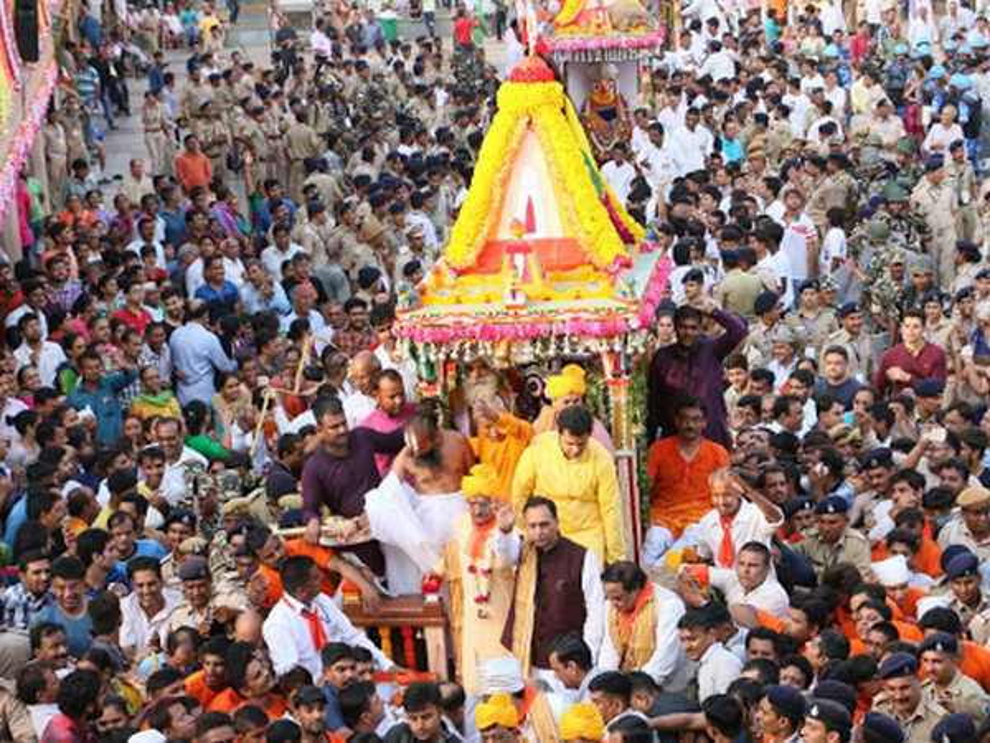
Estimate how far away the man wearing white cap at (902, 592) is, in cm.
1048.4
